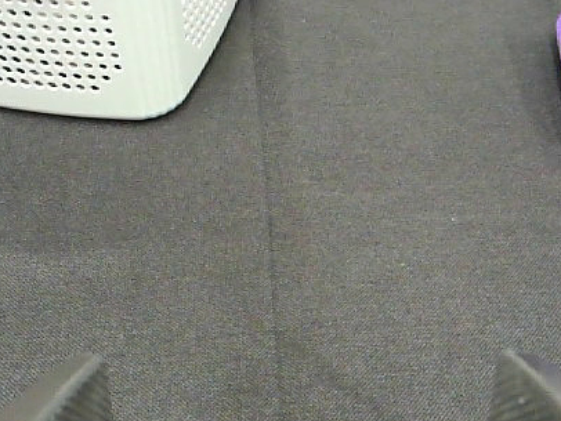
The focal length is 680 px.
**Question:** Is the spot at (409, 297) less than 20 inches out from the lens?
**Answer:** yes

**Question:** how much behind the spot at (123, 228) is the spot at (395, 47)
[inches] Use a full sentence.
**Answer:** From the viewpoint, the spot at (395, 47) is farther than the spot at (123, 228) by approximately 5.1 inches.

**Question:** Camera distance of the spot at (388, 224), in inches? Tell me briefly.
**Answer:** The spot at (388, 224) sits 17.6 inches from the camera.

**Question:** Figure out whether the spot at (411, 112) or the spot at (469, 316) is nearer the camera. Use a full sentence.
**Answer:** The spot at (469, 316) and the spot at (411, 112) differ in depth, and the closer of them is the spot at (469, 316).

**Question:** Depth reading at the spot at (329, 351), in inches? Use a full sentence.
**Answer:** The z-distance from the camera to the spot at (329, 351) is 15.1 inches.

